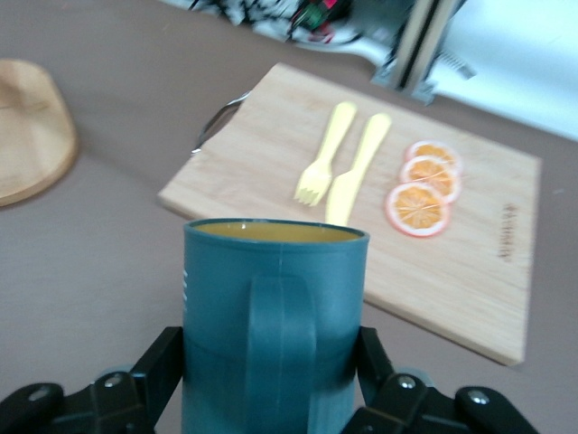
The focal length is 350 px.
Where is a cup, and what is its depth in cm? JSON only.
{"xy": [274, 296], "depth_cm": 10.2}
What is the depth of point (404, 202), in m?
0.330
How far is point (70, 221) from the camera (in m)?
0.311
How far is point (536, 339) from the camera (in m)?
0.289
